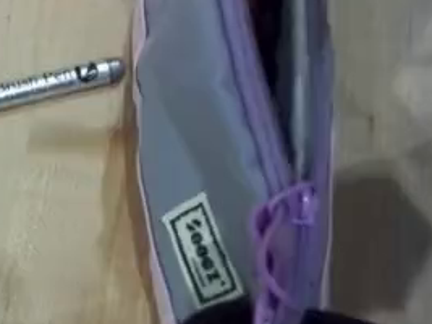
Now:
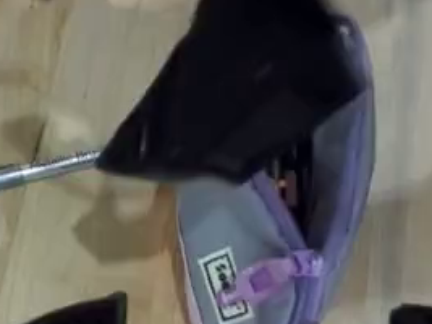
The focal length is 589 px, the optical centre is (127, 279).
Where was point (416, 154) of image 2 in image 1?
out of view
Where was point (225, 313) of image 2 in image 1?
[204, 291]
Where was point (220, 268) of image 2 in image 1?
[193, 225]
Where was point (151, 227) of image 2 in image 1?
[101, 185]
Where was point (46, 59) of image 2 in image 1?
out of view
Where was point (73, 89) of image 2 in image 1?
out of view
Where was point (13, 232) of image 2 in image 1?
out of view
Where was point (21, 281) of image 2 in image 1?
out of view
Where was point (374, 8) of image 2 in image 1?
out of view
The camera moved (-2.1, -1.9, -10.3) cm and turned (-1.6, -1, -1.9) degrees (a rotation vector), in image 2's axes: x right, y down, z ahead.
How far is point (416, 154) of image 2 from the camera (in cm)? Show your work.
Same point in image 1: out of view, so can't triangulate
Depth ≈ 41.0 cm
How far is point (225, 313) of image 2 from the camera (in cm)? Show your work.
Same point in image 1: (204, 291)
Lens distortion: small
Corrected for the turn = (204, 291) rotated by (1.6, 1, 1.9) degrees = (214, 277)
Parallax in y = 277 − 313 = -36 px
Pixels from centre = 277 − 279 = -2 px
Depth = (focal length × move down − pixels from centre × move ahead) / parallax = (589 × (-1.9) − (-2) × (-10.3)) / (-36) = (-1119.1 − 20.6) / (-36) = -1139.7 / (-36) = 31.7 cm
